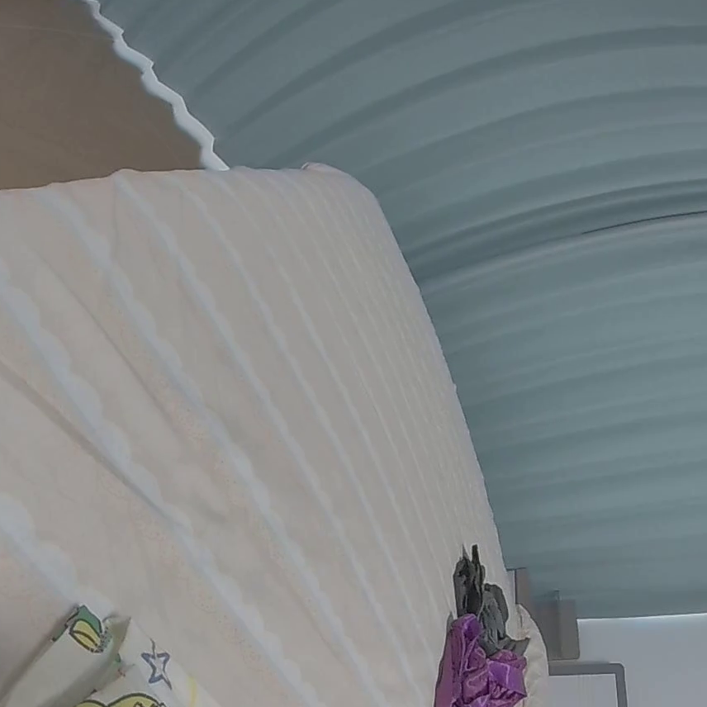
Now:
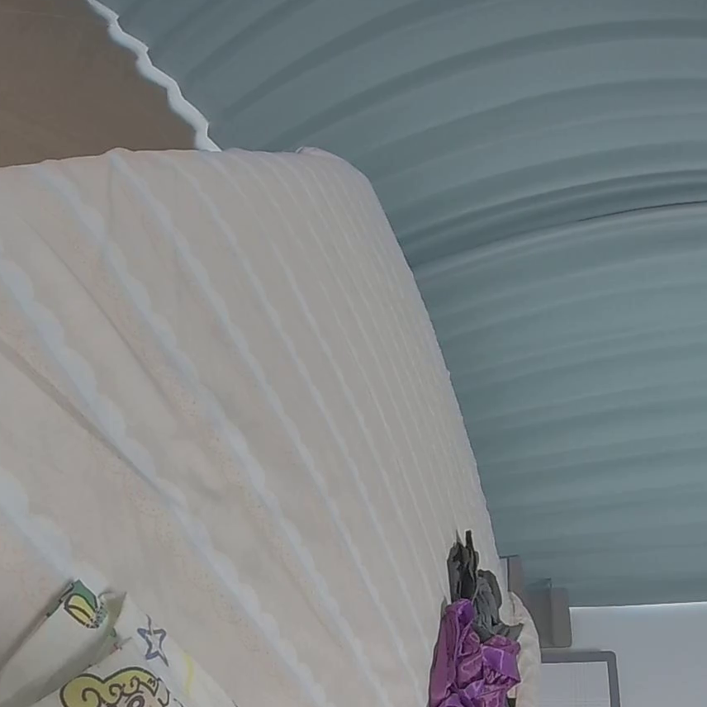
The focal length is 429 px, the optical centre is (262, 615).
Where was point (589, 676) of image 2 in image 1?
[597, 688]
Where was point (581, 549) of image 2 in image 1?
[589, 561]
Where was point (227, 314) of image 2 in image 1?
[232, 335]
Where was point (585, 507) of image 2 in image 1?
[592, 519]
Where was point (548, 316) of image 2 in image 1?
[554, 328]
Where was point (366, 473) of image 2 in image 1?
[371, 491]
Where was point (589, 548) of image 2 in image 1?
[596, 559]
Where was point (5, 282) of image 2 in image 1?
[11, 309]
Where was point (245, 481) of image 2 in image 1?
[249, 502]
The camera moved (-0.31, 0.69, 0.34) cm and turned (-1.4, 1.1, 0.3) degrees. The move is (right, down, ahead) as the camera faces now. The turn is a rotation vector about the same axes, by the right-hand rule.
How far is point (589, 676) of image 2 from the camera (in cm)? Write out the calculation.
Match in image 1: (597, 688)
Lens distortion: too large to triangulate
Estimated depth ≈ 159.8 cm
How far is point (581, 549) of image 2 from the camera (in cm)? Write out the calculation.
Match in image 1: (589, 561)
Lens distortion: too large to triangulate
Estimated depth ≈ 162.5 cm
